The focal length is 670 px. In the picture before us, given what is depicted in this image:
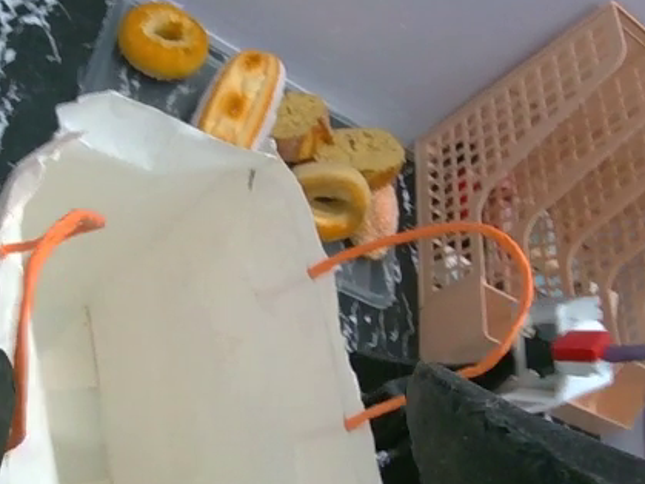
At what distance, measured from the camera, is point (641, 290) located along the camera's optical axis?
100.1cm

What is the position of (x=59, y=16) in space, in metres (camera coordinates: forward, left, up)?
(0.626, 0.254, 0.219)

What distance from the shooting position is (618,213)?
881 millimetres

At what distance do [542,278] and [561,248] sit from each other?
0.213ft

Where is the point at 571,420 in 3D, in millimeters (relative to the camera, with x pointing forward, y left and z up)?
(882, -310, -226)

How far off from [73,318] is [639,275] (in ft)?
2.683

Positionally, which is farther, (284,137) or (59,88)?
(284,137)

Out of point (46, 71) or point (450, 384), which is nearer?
point (450, 384)

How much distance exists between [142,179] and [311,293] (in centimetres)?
9.9

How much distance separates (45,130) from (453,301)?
457 mm

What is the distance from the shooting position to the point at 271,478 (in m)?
0.325

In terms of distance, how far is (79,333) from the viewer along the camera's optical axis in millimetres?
479

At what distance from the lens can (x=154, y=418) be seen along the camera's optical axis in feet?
1.357

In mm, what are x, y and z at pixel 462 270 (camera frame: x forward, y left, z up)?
(769, -151, -33)

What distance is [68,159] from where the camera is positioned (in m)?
0.283

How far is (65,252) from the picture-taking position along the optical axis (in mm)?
381

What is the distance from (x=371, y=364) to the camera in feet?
1.509

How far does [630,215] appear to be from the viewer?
0.969 meters

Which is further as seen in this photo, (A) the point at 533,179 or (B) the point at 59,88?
(A) the point at 533,179

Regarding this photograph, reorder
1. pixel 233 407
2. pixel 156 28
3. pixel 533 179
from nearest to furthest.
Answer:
pixel 233 407 < pixel 156 28 < pixel 533 179

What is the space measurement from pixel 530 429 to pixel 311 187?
0.562 metres

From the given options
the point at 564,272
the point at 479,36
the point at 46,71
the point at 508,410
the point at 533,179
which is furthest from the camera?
the point at 564,272

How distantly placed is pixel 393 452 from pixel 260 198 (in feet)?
0.484
